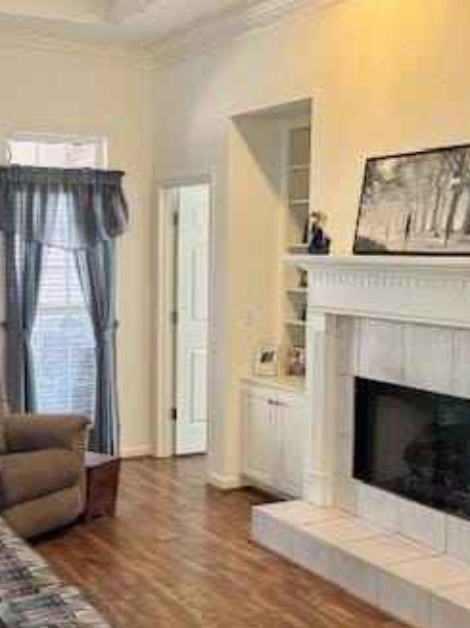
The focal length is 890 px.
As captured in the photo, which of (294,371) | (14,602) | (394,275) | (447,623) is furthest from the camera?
(294,371)

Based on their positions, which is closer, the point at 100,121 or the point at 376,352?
the point at 376,352

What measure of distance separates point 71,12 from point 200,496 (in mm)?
3312

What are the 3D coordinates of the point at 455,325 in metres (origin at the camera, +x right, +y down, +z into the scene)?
(1.00, 0.05, 4.19)

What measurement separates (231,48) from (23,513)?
324 cm

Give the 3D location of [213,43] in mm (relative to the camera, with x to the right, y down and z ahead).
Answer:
(-148, -1820, 6065)

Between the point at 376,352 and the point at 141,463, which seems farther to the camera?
the point at 141,463

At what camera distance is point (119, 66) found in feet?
22.0

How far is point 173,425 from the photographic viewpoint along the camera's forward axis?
7.06 metres

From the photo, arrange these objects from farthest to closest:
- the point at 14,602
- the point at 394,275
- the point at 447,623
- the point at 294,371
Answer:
the point at 294,371 > the point at 394,275 > the point at 447,623 > the point at 14,602

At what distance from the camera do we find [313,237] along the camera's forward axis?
509 cm

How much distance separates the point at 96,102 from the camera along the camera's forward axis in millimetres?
6636

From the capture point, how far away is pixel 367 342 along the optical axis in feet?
15.9

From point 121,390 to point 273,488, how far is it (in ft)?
5.28

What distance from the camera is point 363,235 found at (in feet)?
15.6

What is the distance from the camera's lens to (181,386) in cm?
706

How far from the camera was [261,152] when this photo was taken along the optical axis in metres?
6.05

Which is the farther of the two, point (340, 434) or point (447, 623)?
point (340, 434)

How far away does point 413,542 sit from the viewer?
14.8 ft

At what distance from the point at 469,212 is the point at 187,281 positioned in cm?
320

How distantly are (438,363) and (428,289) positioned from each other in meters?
0.37

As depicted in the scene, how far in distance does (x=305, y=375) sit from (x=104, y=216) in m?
2.07

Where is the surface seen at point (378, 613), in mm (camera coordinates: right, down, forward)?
(648, 1358, 4098)
